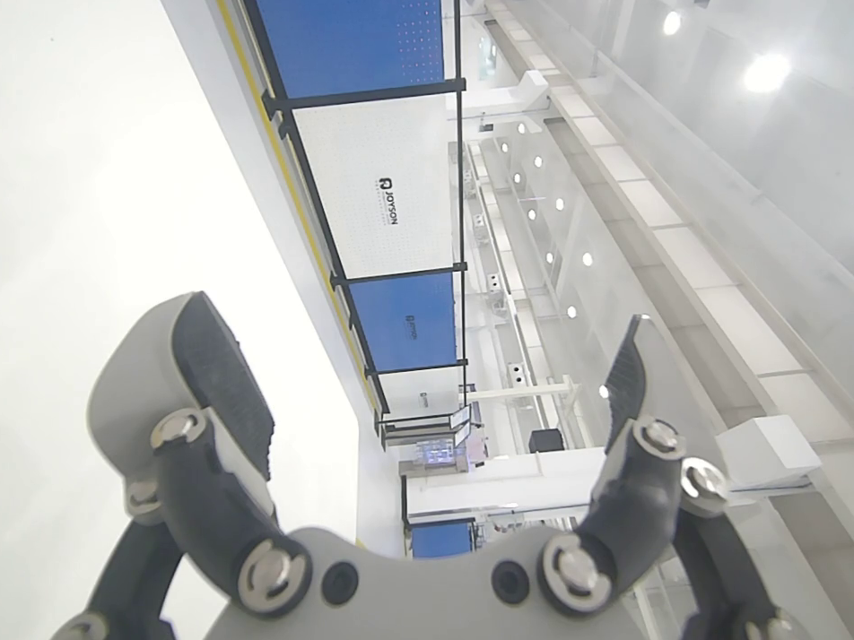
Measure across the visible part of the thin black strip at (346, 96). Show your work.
Actual size ≈ 98.9 cm
Edge pixels: (274, 105), (465, 84)
Size in the image = √((465 − 274)² + (105 − 84)²) = 192 px
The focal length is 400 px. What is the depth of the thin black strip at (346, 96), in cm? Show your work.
Distance from the camera = focal length × actual size / size in the image = 400 × 98.9 / 192 = 206.0 cm
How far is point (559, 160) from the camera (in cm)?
572.7
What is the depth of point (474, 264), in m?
6.323
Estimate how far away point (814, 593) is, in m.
2.794
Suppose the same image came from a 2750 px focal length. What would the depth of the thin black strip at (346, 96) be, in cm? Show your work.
Distance from the camera = focal length × actual size / size in the image = 2750 × 98.9 / 192 = 1416.5 cm
